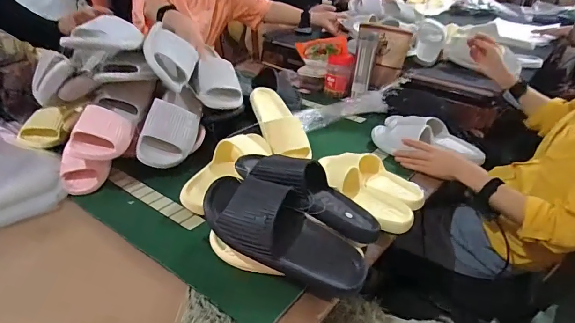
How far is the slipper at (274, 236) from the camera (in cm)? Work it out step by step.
Opposite edges: (207, 189), (365, 274)
True size across the view ≈ 27.0 cm
Apparent size = √((365 - 207)² + (274 - 189)²) = 179 px
Focal length ≈ 370 px
Depth = focal length × true size / apparent size = 370 × 27.0 / 179 = 55.8 cm
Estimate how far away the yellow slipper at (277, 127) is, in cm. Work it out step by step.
Opposite edges: (261, 87), (295, 157)
True size across the view ≈ 19.4 cm
Apparent size = √((295 - 261)² + (157 - 87)²) = 78 px
Depth = focal length × true size / apparent size = 370 × 19.4 / 78 = 92.0 cm
